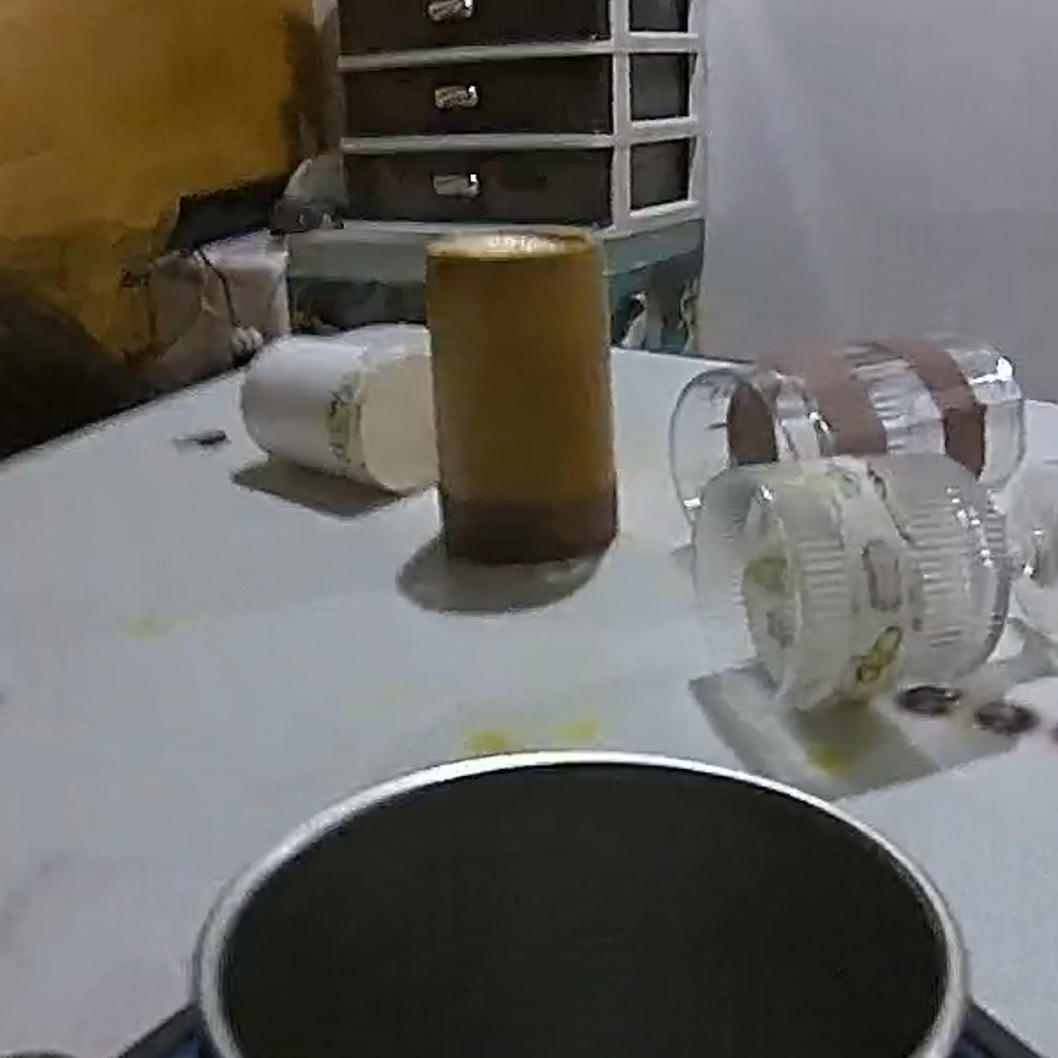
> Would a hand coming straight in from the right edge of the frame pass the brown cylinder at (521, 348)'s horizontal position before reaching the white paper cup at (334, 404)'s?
yes
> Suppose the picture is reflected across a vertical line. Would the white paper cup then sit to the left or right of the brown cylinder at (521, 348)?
right
